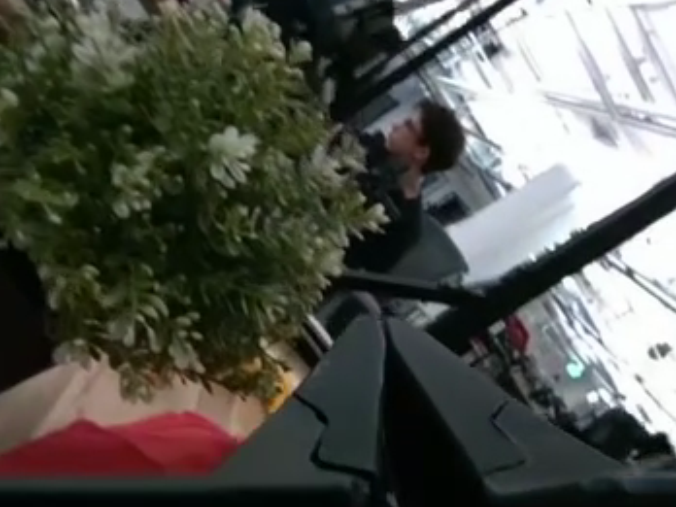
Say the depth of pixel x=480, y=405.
Around 7.3 cm.
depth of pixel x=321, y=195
Around 25.6 cm.
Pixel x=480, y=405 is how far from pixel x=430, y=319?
Around 78.5 cm.
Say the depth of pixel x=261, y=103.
Around 24.0 cm.
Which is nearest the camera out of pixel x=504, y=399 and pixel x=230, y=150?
Pixel x=504, y=399.
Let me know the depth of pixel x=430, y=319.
Around 84.8 cm.
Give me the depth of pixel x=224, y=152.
Around 21.2 cm.
